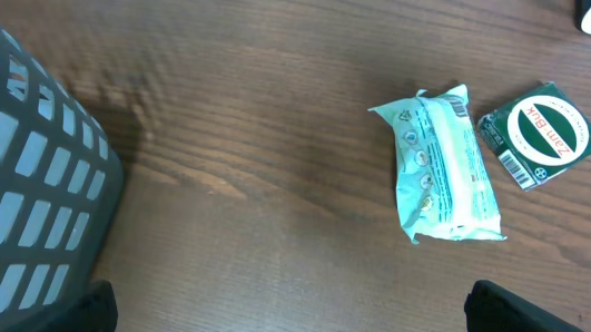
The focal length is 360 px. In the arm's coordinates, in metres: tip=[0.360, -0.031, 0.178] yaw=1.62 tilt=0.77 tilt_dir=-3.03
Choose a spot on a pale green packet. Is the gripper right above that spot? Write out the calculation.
Pale green packet: pixel (447, 208)
Spot straight below the gripper: (302, 295)
Gap right in the picture ~ 0.101 m
Gap up in the picture ~ 0.057 m
Picture right, in the arm's axes = (cos(yaw), sin(yaw)) = (cos(1.62), sin(1.62)) = (-0.049, 0.999)
Picture up, in the arm's axes = (-sin(yaw), cos(yaw)) = (-0.999, -0.049)
Move = gap right * picture right + gap up * picture up = 0.101 * (-0.049, 0.999) + 0.057 * (-0.999, -0.049) = (-0.062, 0.098) m
Target = tip + move = (0.360, -0.031) + (-0.062, 0.098) = (0.298, 0.067) m
Length of the move = sqrt((-0.062)**2 + 0.098**2) = 0.116 m
Lined up (within 0.02 m)? 0.116 >= 0.02, so no
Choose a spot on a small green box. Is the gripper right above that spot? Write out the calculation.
Small green box: pixel (542, 136)
Spot straight below the gripper: (302, 295)
Gap right in the picture ~ 0.179 m
Gap up in the picture ~ 0.112 m
Picture right, in the arm's axes = (cos(yaw), sin(yaw)) = (cos(1.62), sin(1.62)) = (-0.049, 0.999)
Picture up, in the arm's axes = (-sin(yaw), cos(yaw)) = (-0.999, -0.049)
Move = gap right * picture right + gap up * picture up = 0.179 * (-0.049, 0.999) + 0.112 * (-0.999, -0.049) = (-0.121, 0.173) m
Target = tip + move = (0.360, -0.031) + (-0.121, 0.173) = (0.239, 0.142) m
Length of the move = sqrt((-0.121)**2 + 0.173**2) = 0.211 m
Lined up (within 0.02 m)? 0.211 >= 0.02, so no
